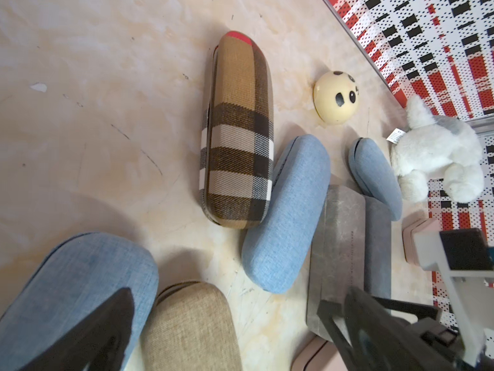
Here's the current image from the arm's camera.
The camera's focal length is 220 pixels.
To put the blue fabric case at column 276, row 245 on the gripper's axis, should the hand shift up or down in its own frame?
down
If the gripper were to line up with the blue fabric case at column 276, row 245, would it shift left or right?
right
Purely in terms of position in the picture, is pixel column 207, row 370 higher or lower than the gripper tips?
lower
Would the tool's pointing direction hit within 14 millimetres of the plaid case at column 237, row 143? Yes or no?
no
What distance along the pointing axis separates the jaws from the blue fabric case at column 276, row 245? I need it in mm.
around 77 millimetres
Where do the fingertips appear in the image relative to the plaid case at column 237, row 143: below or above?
below
